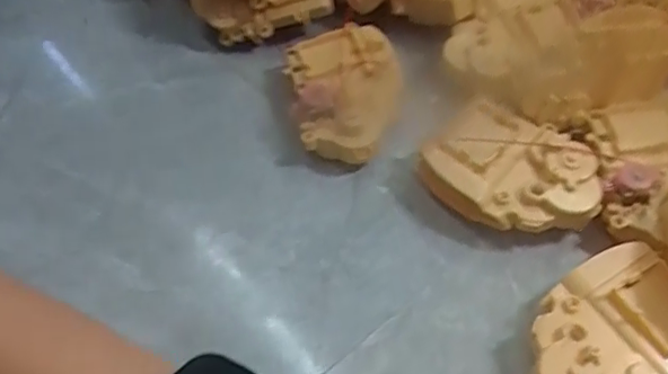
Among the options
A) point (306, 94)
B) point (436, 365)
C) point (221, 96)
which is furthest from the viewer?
point (221, 96)

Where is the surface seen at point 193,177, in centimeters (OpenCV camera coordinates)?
(-9.1, -0.6, 41.0)

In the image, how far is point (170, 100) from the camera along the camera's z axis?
1.462ft

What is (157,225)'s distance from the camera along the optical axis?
395 millimetres

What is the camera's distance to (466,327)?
0.349 m

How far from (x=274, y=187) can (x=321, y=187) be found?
0.029m

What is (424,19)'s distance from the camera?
0.468 meters

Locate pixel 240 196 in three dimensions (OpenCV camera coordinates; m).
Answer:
(-0.059, 0.006, 0.398)

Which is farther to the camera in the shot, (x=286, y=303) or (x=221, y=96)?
(x=221, y=96)

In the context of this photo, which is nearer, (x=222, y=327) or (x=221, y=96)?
(x=222, y=327)

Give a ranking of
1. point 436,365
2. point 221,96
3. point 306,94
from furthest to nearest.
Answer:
point 221,96, point 306,94, point 436,365

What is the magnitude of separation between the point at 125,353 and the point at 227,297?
8.1 centimetres

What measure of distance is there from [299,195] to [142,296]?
0.368 feet

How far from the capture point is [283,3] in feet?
1.528

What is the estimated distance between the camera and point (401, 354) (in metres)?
0.345

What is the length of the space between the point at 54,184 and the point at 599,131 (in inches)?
13.84

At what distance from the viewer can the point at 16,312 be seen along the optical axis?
0.995 ft

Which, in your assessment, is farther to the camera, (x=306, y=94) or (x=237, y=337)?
(x=306, y=94)

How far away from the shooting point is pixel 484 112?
393mm

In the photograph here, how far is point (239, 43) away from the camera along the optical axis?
1.561 feet

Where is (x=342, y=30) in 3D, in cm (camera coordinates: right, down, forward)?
(0.6, -10.9, 44.0)

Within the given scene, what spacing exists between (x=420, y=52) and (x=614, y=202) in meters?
0.187

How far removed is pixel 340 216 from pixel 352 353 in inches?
3.38
